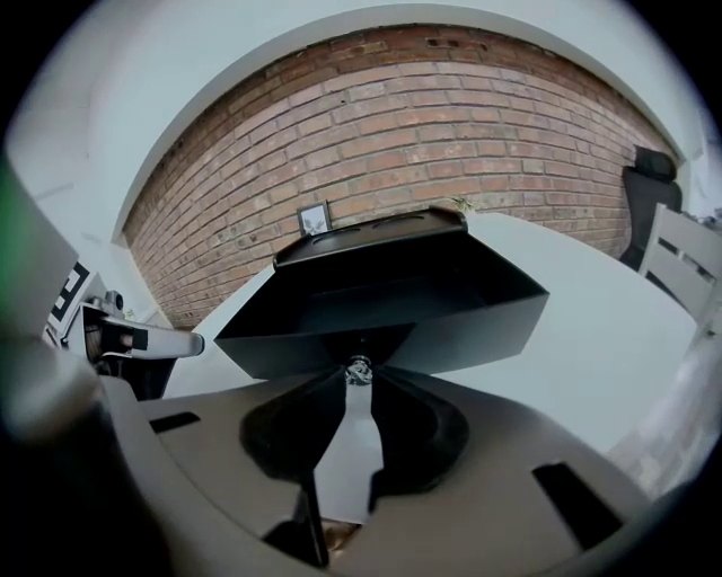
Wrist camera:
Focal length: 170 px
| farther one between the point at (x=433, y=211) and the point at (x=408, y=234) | point at (x=433, y=211) |
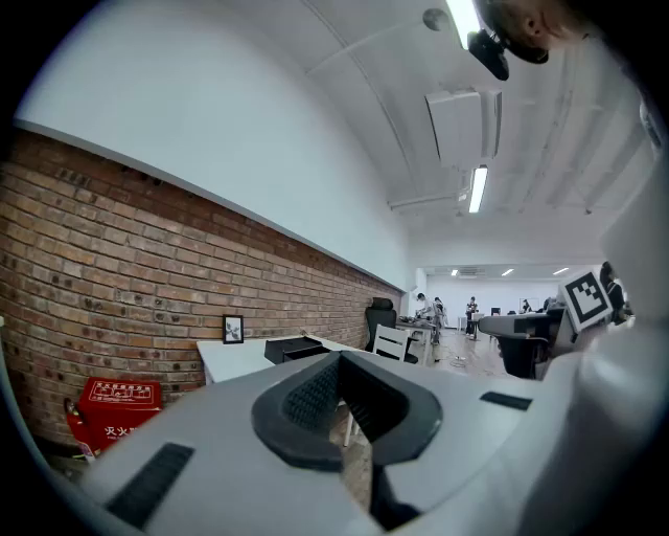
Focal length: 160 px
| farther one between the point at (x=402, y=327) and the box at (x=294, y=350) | point at (x=402, y=327) |
